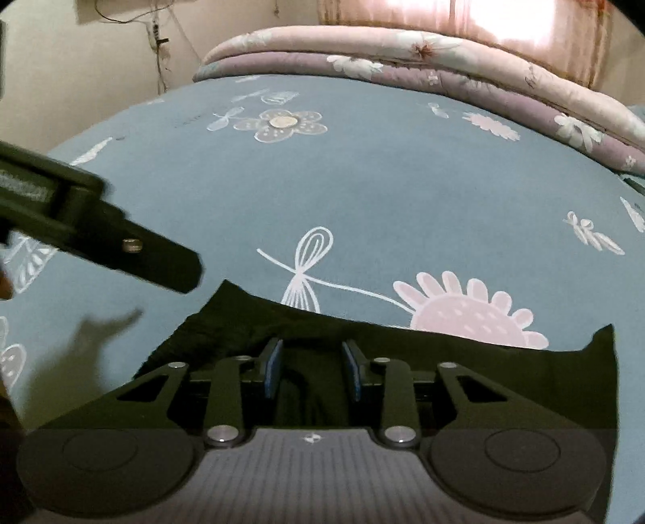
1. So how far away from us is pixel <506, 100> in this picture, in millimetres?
That's 604 mm.
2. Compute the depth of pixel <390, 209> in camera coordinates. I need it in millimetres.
It's about 307 mm away.
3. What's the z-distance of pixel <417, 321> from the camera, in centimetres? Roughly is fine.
21 cm.
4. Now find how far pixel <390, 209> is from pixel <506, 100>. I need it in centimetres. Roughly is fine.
They're about 70 cm apart.
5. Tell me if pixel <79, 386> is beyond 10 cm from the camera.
yes
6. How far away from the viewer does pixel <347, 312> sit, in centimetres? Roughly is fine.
22 cm.
